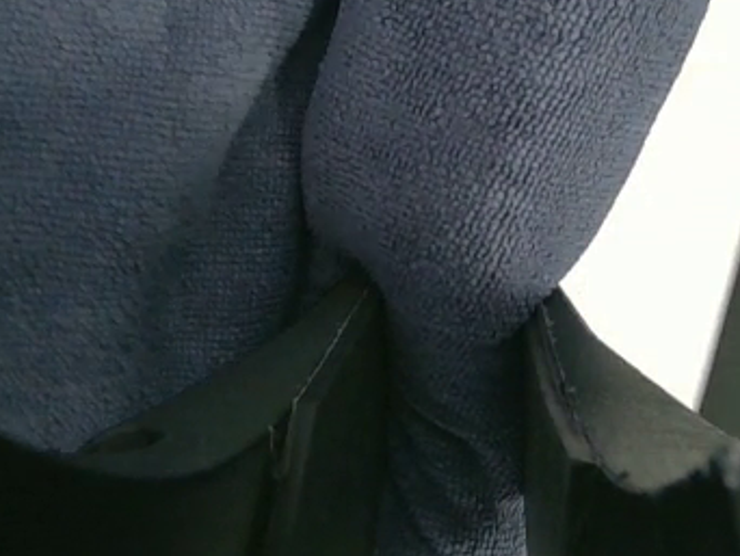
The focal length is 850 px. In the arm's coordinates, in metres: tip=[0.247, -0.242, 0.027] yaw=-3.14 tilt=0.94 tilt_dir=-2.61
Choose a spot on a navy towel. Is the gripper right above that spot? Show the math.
Navy towel: at (204, 7)
Spot straight below the gripper: (387, 250)
Offset right in the picture ~ -0.031 m
Offset up in the picture ~ 0.053 m
Picture right, in the arm's axes = (cos(yaw), sin(yaw)) = (cos(-3.14), sin(-3.14)) = (-1.000, -0.002)
Picture up, in the arm's axes = (-sin(yaw), cos(yaw)) = (0.002, -1.000)
Move = offset right * picture right + offset up * picture up = -0.031 * (-1.000, -0.002) + 0.053 * (0.002, -1.000) = (0.031, -0.053) m
New position = tip + move = (0.247, -0.242) + (0.031, -0.053) = (0.278, -0.295) m
Distance to move = sqrt(0.031**2 + (-0.053)**2) = 0.061 m
Lined up (within 0.02 m)? 0.061 >= 0.02, so no
